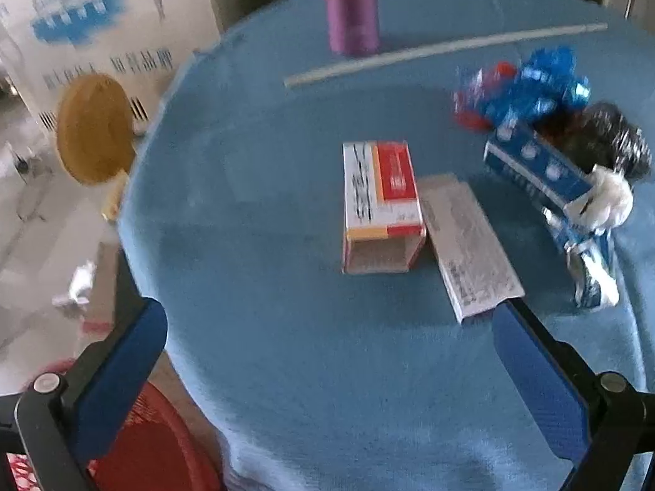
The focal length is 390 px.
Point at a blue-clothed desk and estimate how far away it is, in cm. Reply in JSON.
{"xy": [264, 149], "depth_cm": 35.2}
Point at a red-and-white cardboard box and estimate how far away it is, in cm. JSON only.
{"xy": [381, 209], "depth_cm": 23.6}
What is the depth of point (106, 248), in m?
0.508
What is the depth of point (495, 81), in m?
0.309
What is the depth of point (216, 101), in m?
0.416
